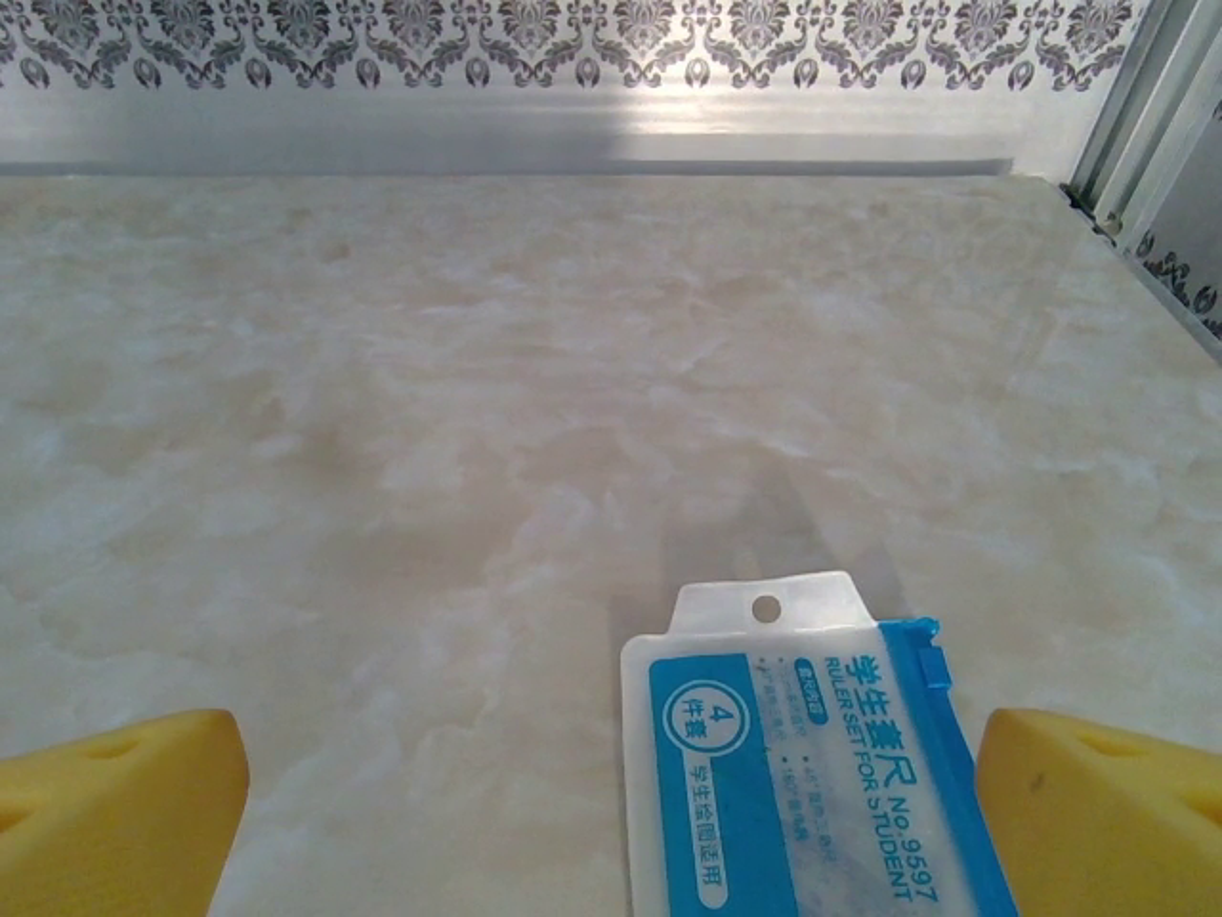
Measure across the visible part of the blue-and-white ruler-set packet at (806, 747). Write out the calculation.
Actual size ≈ 8.2 cm
Edge pixels: (625, 753), (963, 742)
Size in the image = √((963 − 625)² + (753 − 742)²) = 338 px
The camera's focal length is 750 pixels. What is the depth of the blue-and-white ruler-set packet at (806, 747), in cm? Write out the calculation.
Depth = focal length × actual size ÷ size in the image = 750 × 8.2 ÷ 338 = 18.2 cm
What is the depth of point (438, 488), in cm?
24.6
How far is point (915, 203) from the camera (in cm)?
39.2
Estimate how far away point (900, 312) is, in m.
0.320
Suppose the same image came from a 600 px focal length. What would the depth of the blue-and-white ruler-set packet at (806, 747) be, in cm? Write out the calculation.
Depth = focal length × actual size ÷ size in the image = 600 × 8.2 ÷ 338 = 14.6 cm
